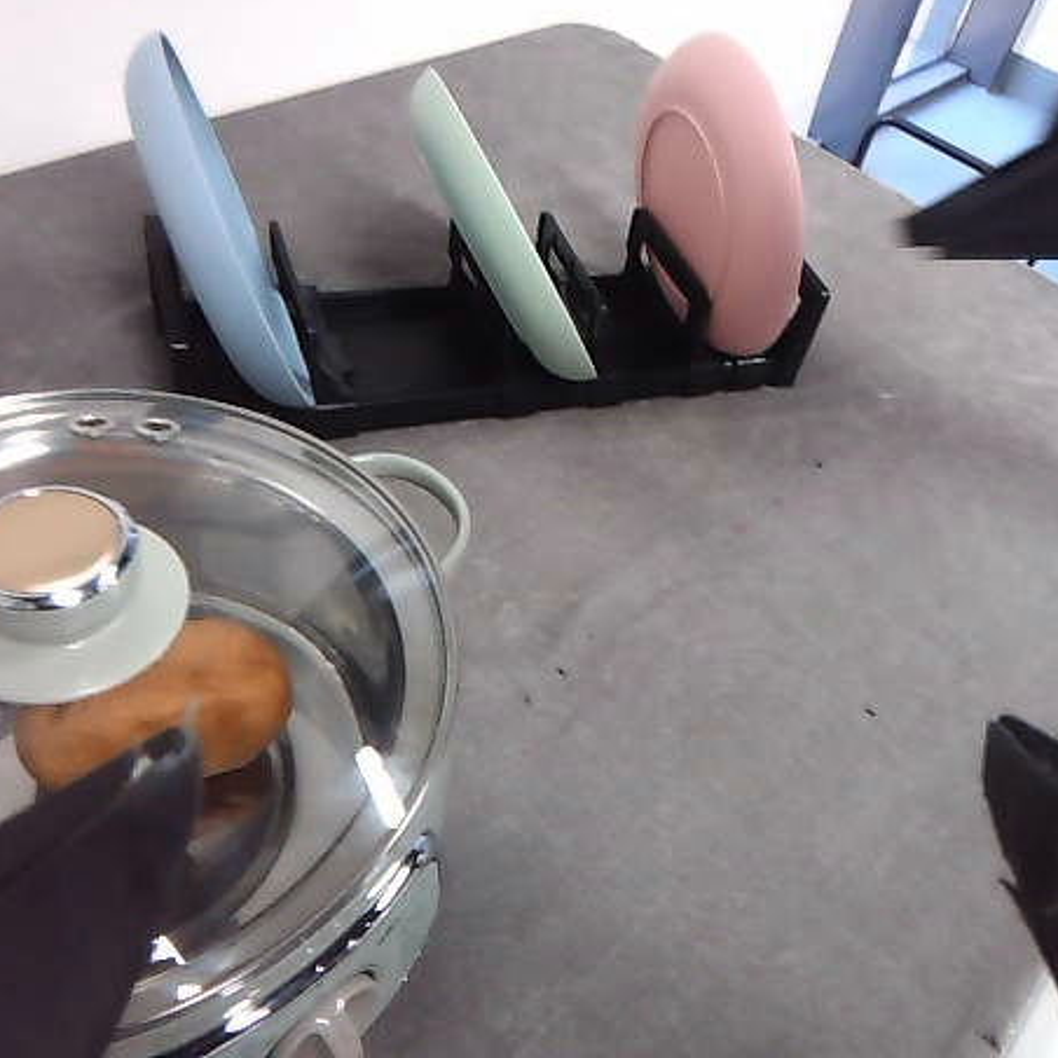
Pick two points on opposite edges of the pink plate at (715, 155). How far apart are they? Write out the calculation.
Actual span ≈ 16.9 cm
Opposite edges: (664, 63), (790, 314)
Span in the image = √((790 − 664)² + (314 − 63)²) = 281 px
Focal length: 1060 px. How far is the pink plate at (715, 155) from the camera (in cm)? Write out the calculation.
Distance = focal length × actual span / span in the image = 1060 × 16.9 / 281 = 63.8 cm
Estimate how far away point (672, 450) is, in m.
0.676
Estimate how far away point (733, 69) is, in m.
0.597
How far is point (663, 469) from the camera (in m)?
0.663
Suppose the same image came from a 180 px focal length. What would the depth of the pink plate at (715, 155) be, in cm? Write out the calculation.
Distance = focal length × actual span / span in the image = 180 × 16.9 / 281 = 10.8 cm
